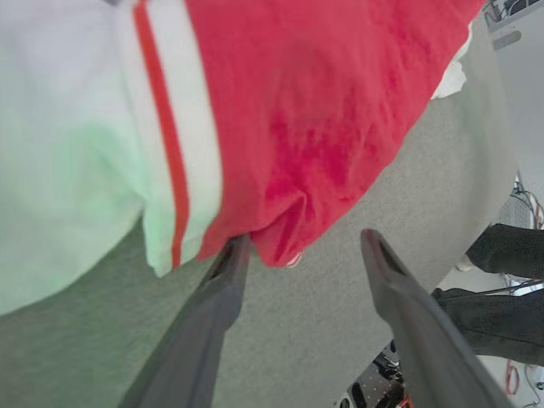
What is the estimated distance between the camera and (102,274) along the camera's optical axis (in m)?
0.116

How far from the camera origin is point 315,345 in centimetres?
17.1

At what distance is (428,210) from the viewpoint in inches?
9.05

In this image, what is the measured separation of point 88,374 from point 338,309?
12.8 cm

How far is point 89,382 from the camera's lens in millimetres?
115

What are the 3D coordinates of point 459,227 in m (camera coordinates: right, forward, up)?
(0.184, 0.259, -0.023)

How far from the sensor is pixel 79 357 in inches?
4.45

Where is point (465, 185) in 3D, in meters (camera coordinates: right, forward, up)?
(0.197, 0.266, 0.019)

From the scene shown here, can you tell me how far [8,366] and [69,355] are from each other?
1.7 centimetres

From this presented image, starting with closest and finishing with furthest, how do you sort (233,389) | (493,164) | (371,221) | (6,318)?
1. (6,318)
2. (233,389)
3. (371,221)
4. (493,164)

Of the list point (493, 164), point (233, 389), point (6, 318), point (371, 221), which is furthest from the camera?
point (493, 164)

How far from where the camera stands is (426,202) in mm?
228

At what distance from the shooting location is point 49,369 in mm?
108

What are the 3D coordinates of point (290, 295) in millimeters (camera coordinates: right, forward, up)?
(10, 159, -51)

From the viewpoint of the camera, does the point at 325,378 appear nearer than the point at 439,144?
Yes

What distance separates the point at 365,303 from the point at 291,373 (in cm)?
6.6

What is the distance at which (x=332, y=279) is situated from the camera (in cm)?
17.4

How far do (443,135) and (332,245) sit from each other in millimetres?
168

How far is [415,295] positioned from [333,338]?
0.125 metres

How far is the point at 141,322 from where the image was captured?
0.403ft

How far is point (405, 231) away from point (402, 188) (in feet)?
0.112

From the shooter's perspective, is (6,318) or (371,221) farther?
(371,221)

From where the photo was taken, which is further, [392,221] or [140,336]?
[392,221]
